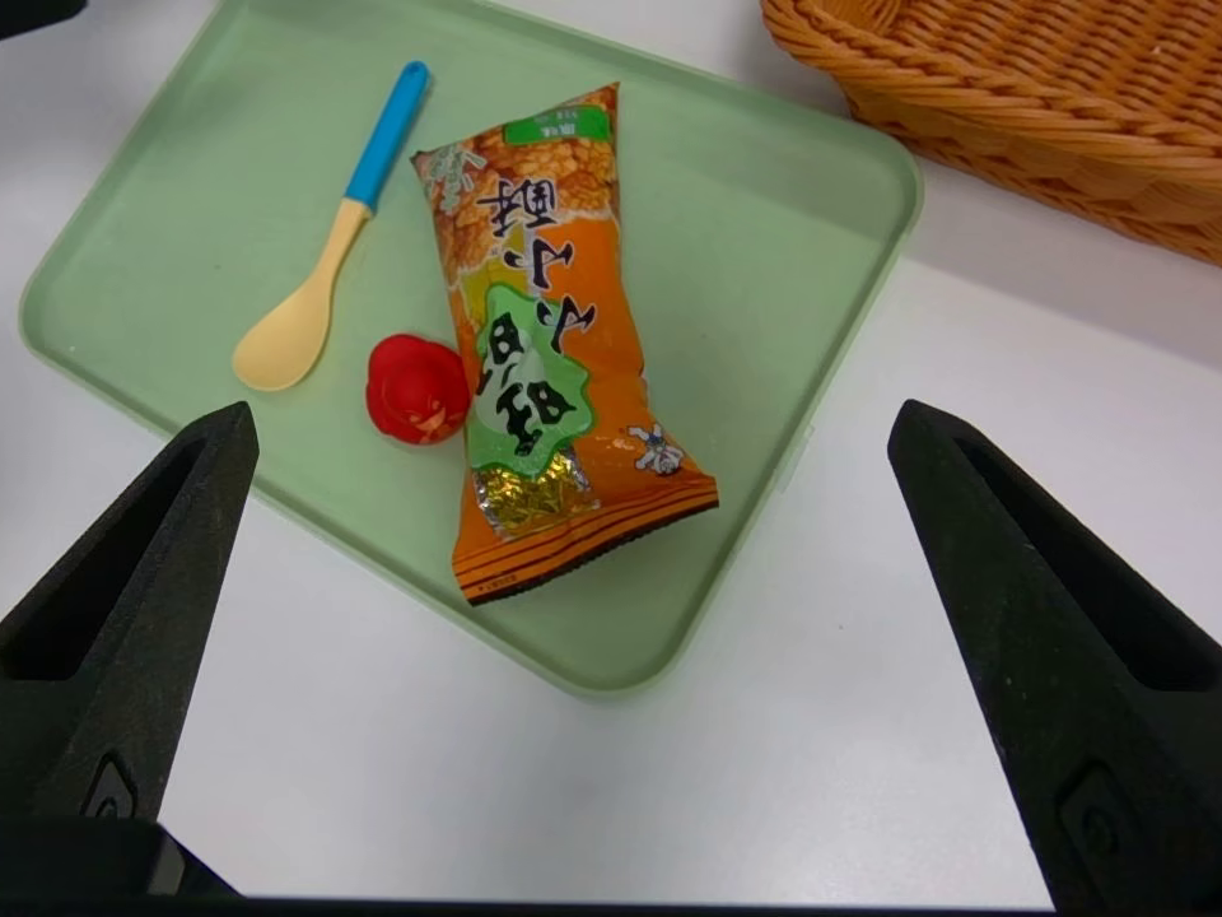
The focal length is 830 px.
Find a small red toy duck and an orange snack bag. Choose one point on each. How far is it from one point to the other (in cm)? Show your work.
Small red toy duck: pixel (418, 389), depth ≈ 34.0 cm
Orange snack bag: pixel (555, 343), depth ≈ 31.3 cm
Offset in the image plane ≈ 5.7 cm
Depth offset = 34.0 − 31.3 = 2.7 cm
Straight-line distance = √(offset in the image plane² + depth offset²) = √(5.7² + 2.7²) = 6.3 cm
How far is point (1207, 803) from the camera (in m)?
0.062
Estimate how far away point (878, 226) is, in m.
0.350
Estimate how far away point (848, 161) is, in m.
0.360
